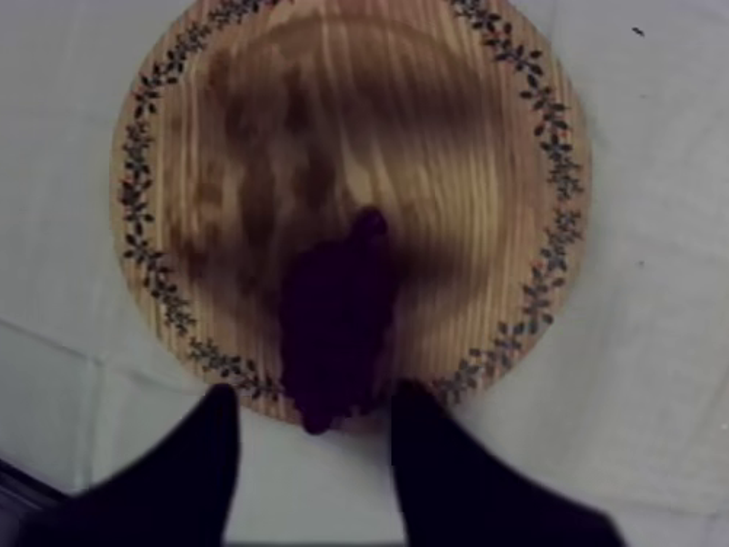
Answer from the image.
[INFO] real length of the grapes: 113 millimetres
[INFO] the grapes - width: 64 millimetres
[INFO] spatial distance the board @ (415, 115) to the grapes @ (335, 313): 128 millimetres
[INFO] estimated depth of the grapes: 303 millimetres
